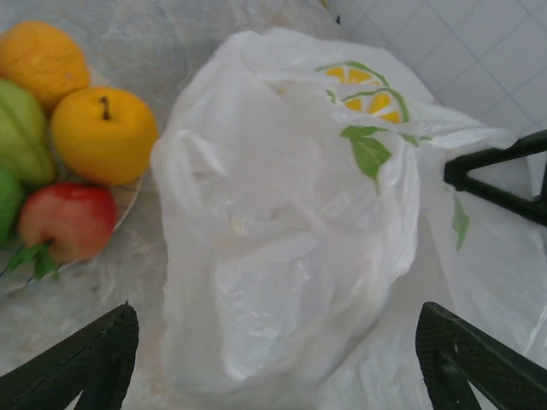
Question: If you pan a magnifier upward starting at the photo's bottom edge, which of the orange at 103,125 or the red apple does it pass over first?
Answer: the red apple

Question: Which of the gripper's sides, left or right, faces the red apple from the wrist camera's view?
Answer: left

Question: Measuring distance in pixels from the image's bottom edge, which of the red apple or the orange at 103,125 is farther?
Answer: the orange

